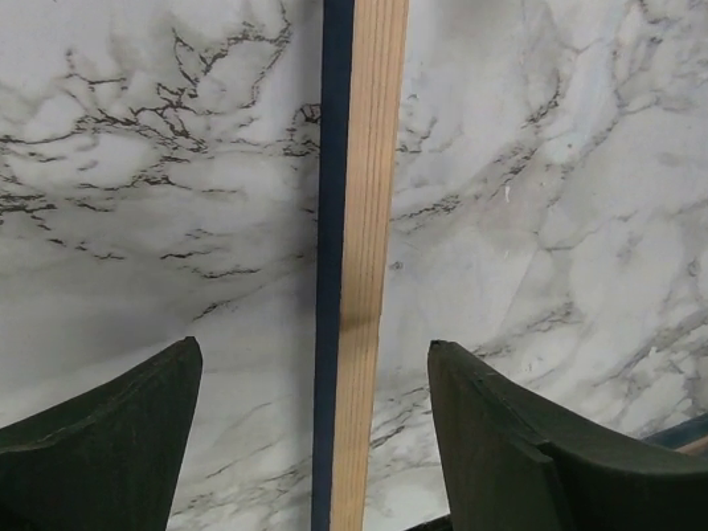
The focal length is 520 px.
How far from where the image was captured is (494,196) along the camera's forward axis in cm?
19.4

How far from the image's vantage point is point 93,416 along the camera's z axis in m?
0.087

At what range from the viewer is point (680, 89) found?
0.711ft

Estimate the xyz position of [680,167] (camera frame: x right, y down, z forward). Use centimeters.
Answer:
(14.7, -4.4, 23.7)

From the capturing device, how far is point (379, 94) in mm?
141

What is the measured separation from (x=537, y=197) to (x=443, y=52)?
7.3cm

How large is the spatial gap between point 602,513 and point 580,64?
172 mm

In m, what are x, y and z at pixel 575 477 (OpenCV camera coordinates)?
(0.028, 0.027, 0.065)

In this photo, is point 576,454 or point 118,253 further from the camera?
point 118,253

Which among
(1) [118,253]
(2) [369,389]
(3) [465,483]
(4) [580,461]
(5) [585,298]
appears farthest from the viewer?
(5) [585,298]

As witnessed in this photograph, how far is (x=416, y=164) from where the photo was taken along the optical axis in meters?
0.173

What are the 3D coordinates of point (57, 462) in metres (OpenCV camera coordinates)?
(-0.043, 0.028, 0.071)

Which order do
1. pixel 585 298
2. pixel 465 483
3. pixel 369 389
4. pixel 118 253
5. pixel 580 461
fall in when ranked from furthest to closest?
pixel 585 298 → pixel 369 389 → pixel 118 253 → pixel 465 483 → pixel 580 461

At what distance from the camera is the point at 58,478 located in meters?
0.071

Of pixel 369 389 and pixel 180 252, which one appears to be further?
pixel 369 389

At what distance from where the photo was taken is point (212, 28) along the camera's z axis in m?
0.130

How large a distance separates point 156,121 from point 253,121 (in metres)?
0.026

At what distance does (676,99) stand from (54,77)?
22.6 centimetres

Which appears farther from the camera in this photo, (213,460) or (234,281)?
(213,460)

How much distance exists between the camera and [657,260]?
25.8 centimetres

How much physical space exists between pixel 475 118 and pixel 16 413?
0.556 feet

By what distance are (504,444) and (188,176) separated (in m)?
0.104

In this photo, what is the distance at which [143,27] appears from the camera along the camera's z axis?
0.406ft
